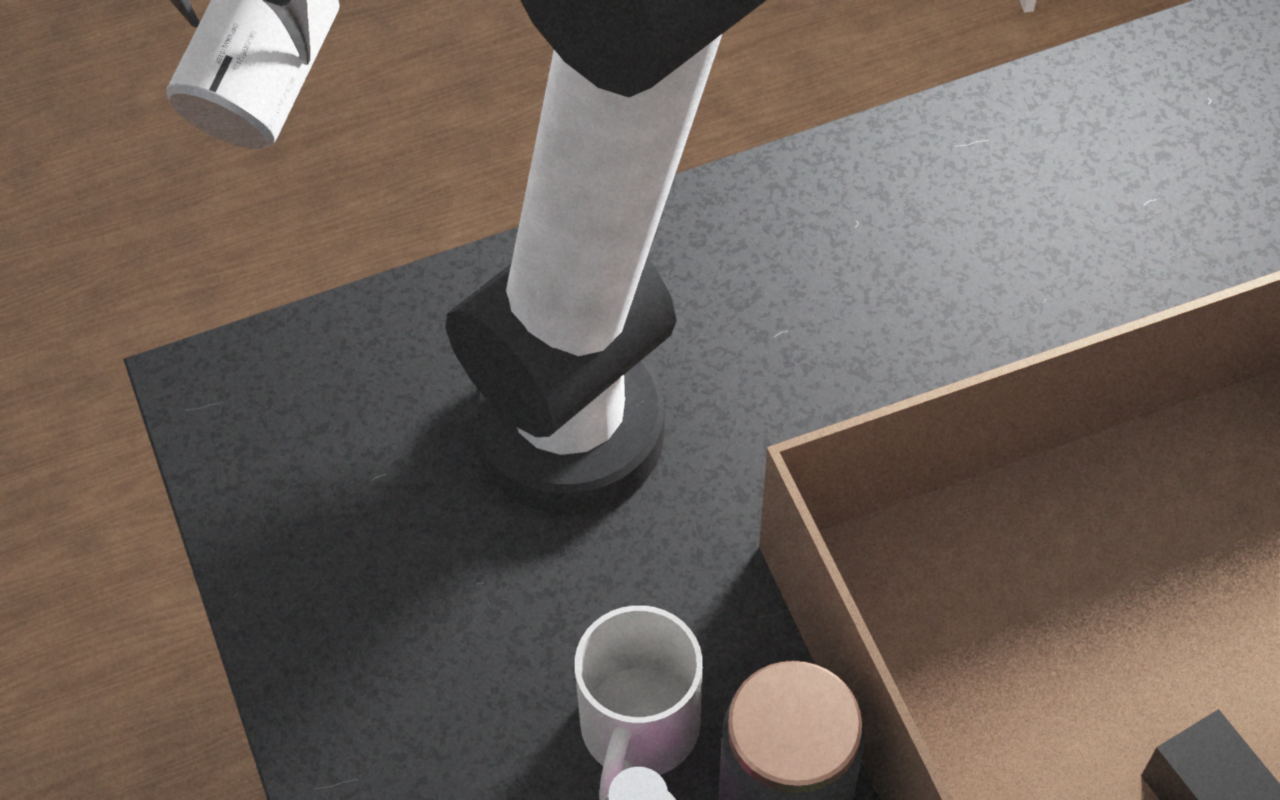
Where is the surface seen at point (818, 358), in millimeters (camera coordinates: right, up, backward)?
(118, 28, -1276)

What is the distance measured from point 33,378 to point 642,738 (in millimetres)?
1558

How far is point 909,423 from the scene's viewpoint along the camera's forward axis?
3.706 ft

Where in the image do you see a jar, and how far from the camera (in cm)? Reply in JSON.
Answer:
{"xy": [791, 737], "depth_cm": 101.1}

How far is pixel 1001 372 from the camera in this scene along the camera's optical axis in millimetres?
1124

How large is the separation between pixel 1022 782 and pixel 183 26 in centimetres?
198.6

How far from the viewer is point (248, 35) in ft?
3.94

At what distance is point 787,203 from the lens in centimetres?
134.6

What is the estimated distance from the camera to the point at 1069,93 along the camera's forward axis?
1.40 meters

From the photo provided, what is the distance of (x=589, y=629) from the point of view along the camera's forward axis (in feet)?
3.55

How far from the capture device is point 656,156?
0.90 metres

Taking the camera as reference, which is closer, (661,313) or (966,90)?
(661,313)

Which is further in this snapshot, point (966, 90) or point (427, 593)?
point (966, 90)

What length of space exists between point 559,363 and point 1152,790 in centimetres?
42.1

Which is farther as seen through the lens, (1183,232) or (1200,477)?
(1183,232)

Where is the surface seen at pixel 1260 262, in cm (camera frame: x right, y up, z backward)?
(42.4, 9.4, -131.3)

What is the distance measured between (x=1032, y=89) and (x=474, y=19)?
4.801 ft

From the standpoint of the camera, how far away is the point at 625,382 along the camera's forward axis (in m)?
1.23
